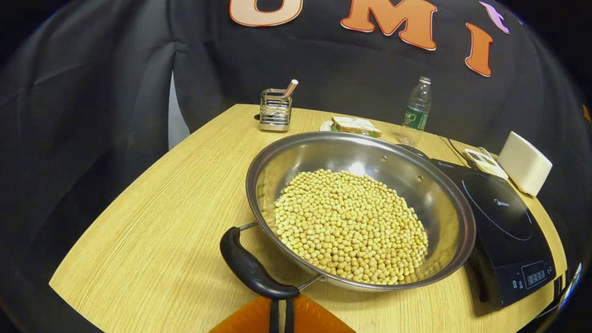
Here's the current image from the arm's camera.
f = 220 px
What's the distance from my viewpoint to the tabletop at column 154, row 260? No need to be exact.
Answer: I'd estimate 176 mm.
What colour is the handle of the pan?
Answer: The pan's handle is black.
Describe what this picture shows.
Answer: A large metal pan holding many small round beans sits on a wooden table beside a flat cooktop, with a bottle and other small items behind it and dark fabric in the background.
